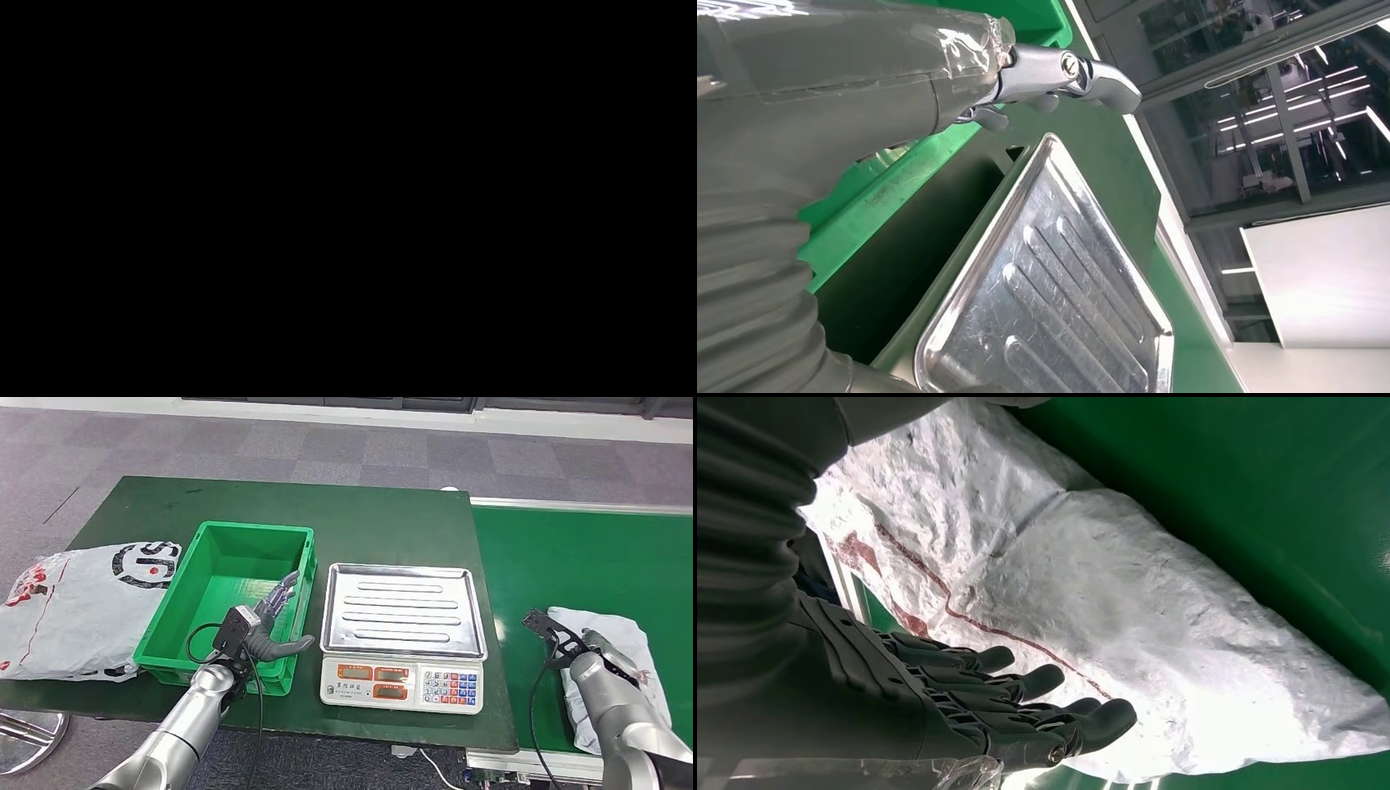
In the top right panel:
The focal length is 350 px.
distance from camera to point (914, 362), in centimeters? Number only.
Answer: 17.5
